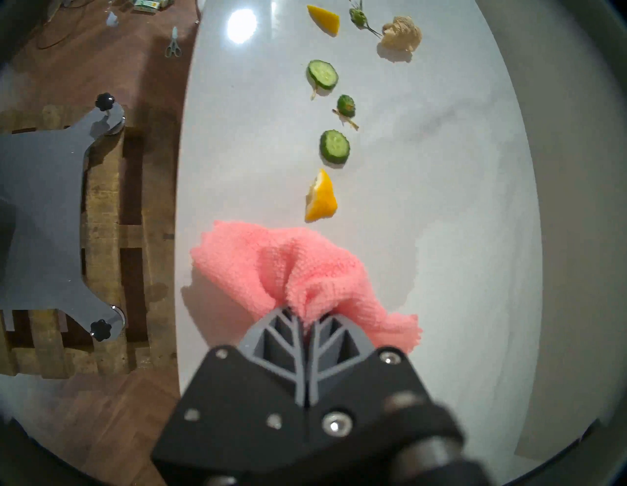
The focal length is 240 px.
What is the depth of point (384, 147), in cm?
22.9
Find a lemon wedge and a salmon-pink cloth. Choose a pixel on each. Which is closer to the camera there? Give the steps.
Lemon wedge: at (321, 198), depth ≈ 17.7 cm
Salmon-pink cloth: at (266, 269), depth ≈ 11.8 cm
Compare the depths: 11.8 < 17.7
Closer to the camera: salmon-pink cloth
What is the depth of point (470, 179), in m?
0.323
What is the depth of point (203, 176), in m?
0.141
